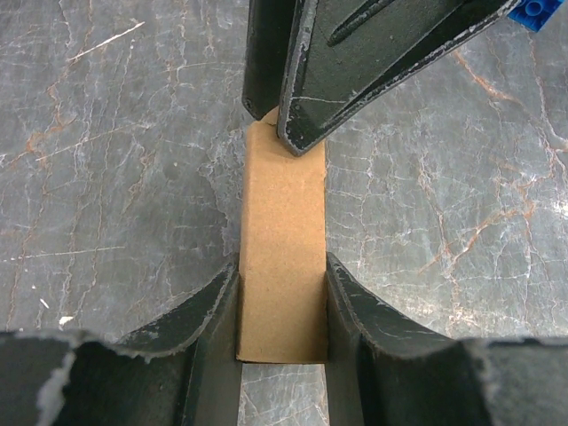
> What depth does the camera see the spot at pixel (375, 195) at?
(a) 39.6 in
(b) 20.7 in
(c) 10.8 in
(c) 10.8 in
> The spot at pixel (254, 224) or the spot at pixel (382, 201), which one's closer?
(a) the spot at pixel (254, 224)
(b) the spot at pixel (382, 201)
(a) the spot at pixel (254, 224)
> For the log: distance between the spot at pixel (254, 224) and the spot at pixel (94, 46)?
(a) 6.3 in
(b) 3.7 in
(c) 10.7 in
(c) 10.7 in
